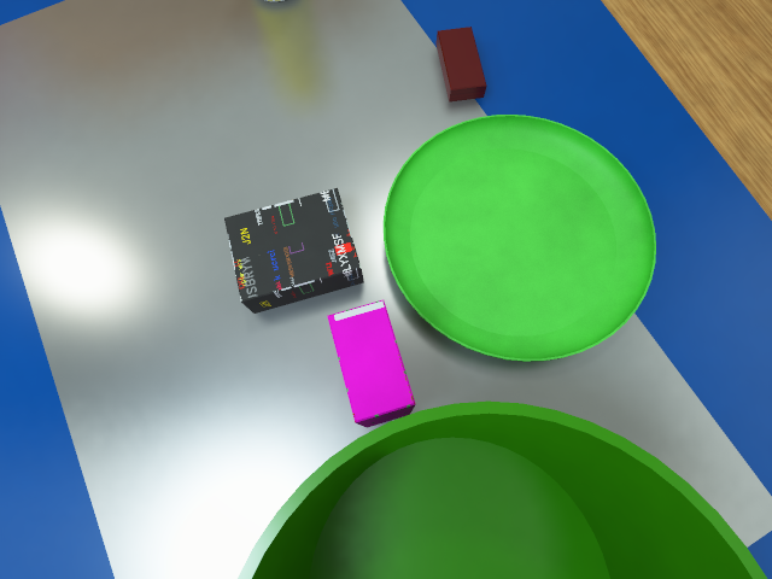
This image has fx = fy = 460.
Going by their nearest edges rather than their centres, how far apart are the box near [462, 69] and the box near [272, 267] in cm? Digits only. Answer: 12.7
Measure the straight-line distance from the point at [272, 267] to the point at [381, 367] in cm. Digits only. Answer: 12.2
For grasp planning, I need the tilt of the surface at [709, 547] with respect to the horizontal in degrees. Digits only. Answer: 88
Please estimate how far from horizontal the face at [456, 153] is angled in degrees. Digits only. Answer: 19
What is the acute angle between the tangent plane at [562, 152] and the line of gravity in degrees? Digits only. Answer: 67
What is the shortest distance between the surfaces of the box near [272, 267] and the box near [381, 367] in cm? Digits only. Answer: 4.3
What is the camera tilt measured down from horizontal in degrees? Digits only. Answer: 72
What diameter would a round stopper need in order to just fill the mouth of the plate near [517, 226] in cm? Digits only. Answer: 18.4
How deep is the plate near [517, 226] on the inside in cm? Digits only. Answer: 1.6
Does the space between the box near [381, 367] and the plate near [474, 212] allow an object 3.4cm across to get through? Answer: no
